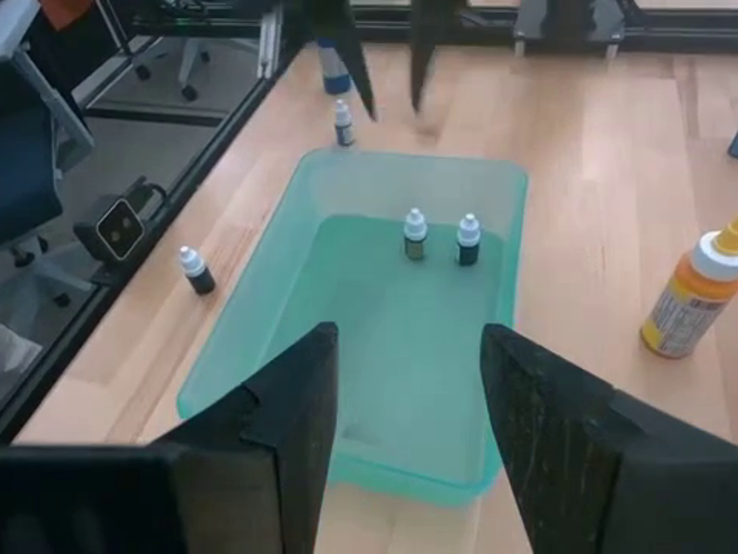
Can you tell how far point (x=540, y=380) is from the camera? A rough figure will do. Don't use digits.
eight centimetres

Can you tell how far point (x=445, y=522) is from the camera? A rough figure will do. Don't use digits.
twenty-nine centimetres

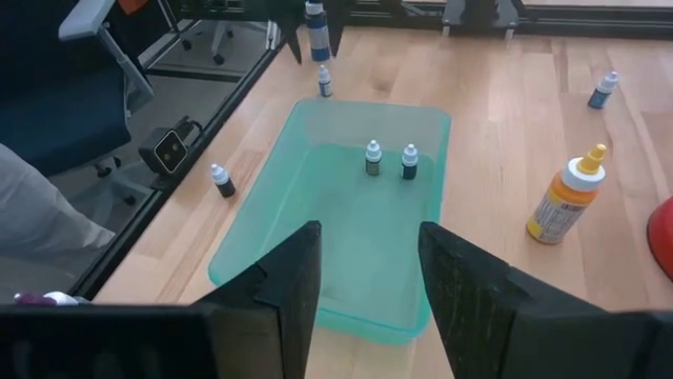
Can you tell how far point (x=46, y=22) is from the camera? A rough figure will do. Don't use digits.
one hundred thirteen centimetres

Can you tell how far point (x=108, y=164) is from the camera? A rough figure will do. Don't use digits.
one hundred fifty-five centimetres

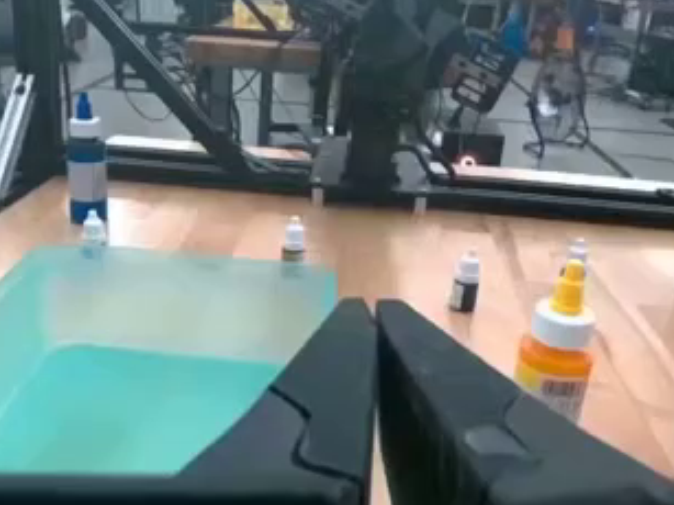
Can you tell how far point (x=596, y=273) is from the camera? A rough figure will do. Don't use digits.
sixty-four centimetres

Can you tell how far point (x=378, y=150) is from the camera? A rough figure will do. Don't use digits.
seventy-five centimetres

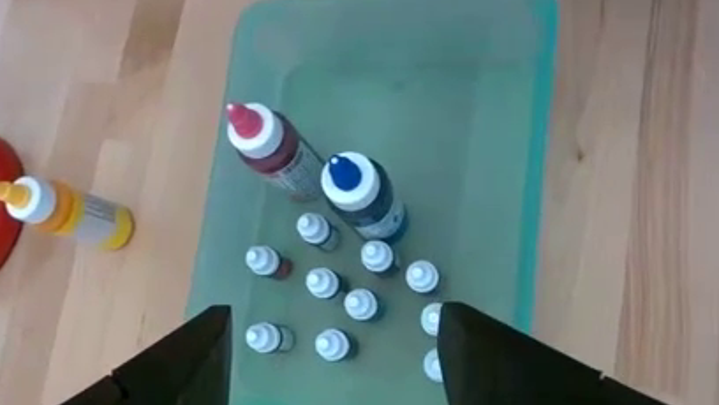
Can you tell how far point (x=326, y=324) is from the camera? A rough figure will do. Don't use digits.
thirty-six centimetres

Can you tell how far point (x=496, y=55) is from the camera? A rough figure will do. Don't use digits.
thirty-eight centimetres

